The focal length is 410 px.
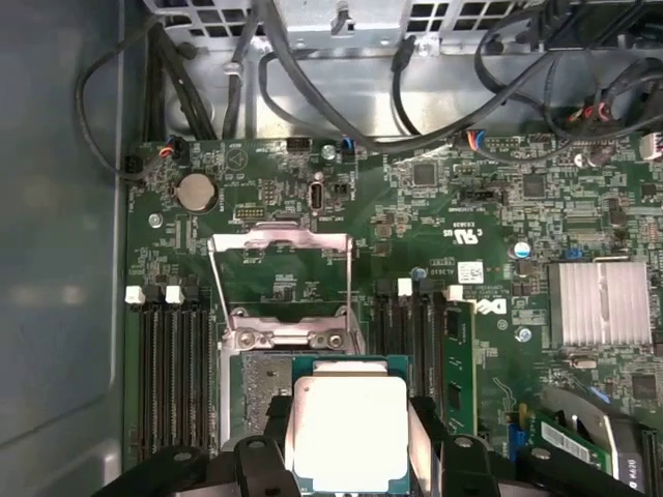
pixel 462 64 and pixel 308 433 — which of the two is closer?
pixel 308 433

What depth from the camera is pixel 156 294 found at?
203 millimetres

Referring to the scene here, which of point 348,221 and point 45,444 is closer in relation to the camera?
point 45,444

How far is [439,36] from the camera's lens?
23.6 cm

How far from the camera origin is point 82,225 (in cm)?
19.0

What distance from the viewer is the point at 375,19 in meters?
0.143

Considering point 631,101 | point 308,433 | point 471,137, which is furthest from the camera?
point 631,101

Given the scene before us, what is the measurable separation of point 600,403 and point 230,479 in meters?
0.142

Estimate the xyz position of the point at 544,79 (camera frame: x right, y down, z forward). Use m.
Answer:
(0.116, -0.094, 0.220)

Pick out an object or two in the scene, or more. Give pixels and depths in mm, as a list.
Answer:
- socket (253,389): 212 mm
- cover (279,241): 219 mm
- cpu (346,415): 150 mm

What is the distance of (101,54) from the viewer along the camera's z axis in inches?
8.09

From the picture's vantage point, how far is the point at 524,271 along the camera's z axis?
0.212 m

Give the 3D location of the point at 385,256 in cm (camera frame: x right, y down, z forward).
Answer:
(3.0, 0.2, 21.8)

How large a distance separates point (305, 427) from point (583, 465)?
0.088m

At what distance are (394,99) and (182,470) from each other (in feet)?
0.666

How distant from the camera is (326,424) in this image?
0.151 meters

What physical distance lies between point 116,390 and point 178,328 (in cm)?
4.6

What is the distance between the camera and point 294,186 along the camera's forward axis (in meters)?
0.223
